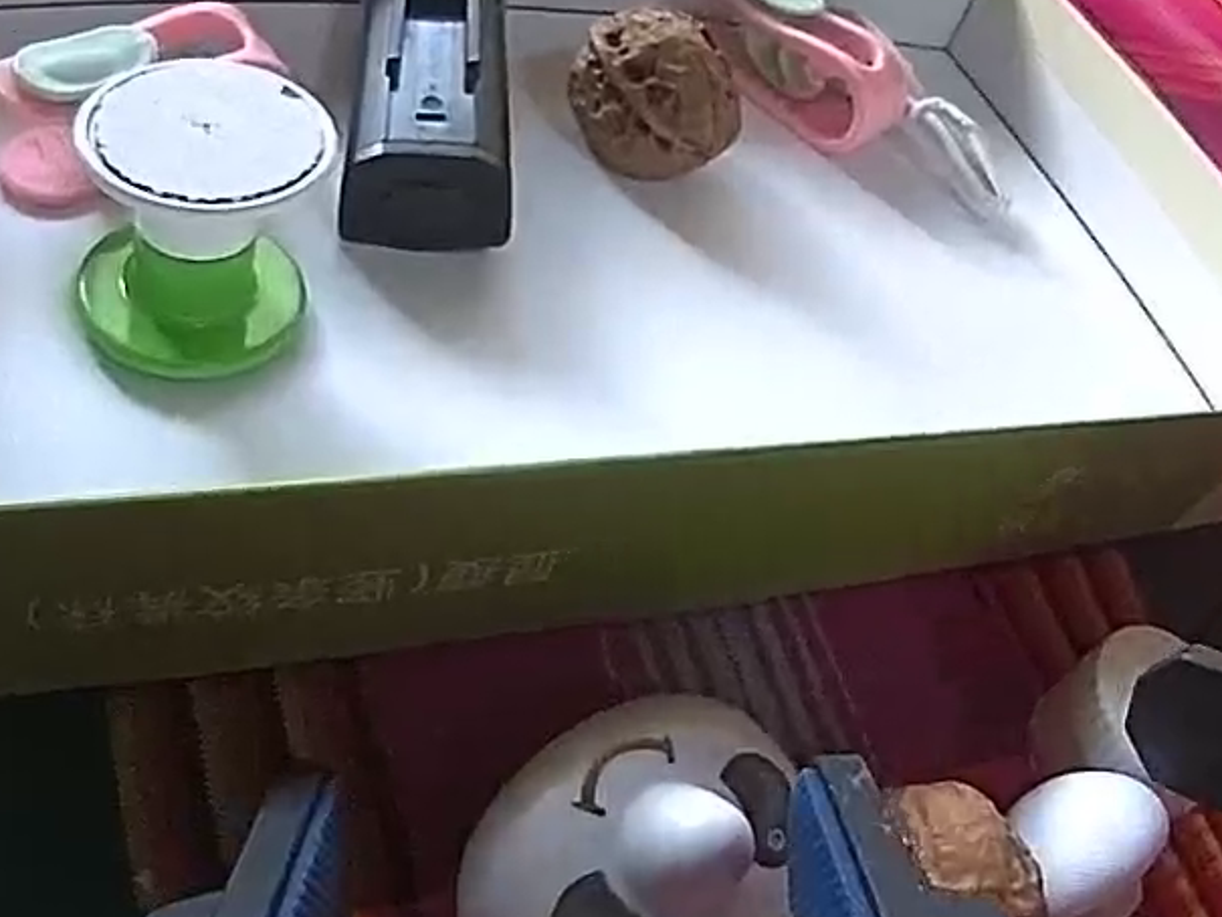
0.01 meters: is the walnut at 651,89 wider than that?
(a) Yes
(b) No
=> a
